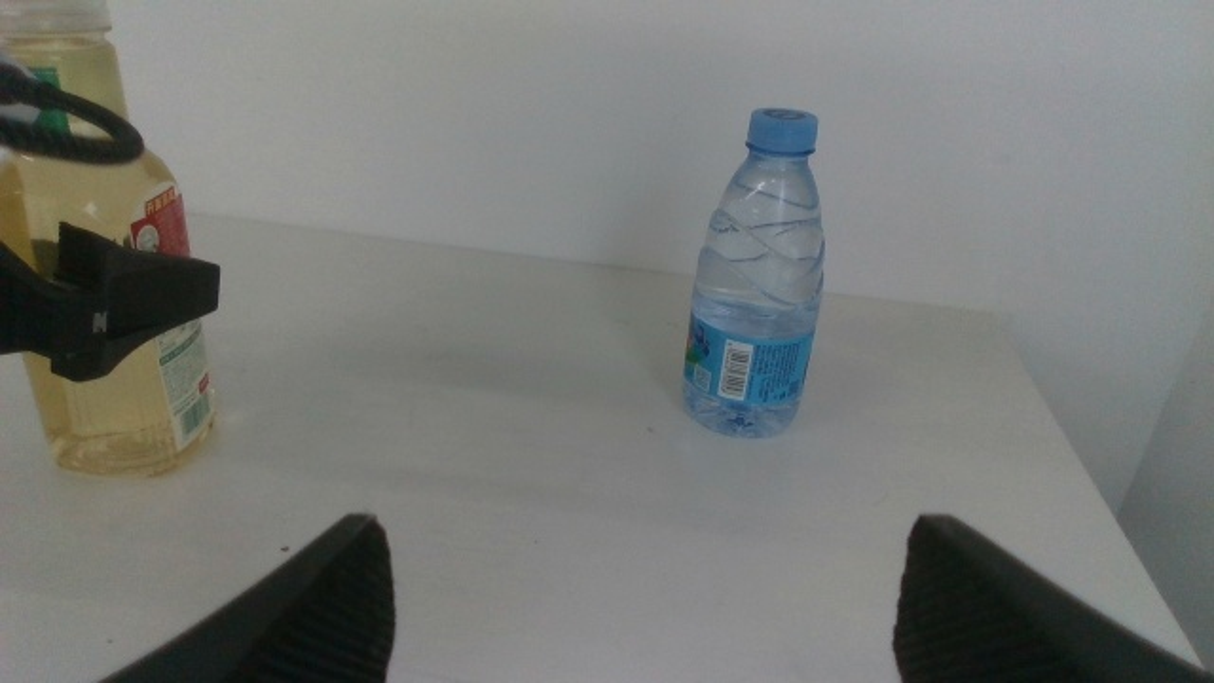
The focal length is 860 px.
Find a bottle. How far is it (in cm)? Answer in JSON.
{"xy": [755, 296], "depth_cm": 42.3}
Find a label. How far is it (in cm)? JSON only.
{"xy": [744, 369], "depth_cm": 44.0}
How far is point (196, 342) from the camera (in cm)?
39.5
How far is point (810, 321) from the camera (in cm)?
44.1
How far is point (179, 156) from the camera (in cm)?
67.0
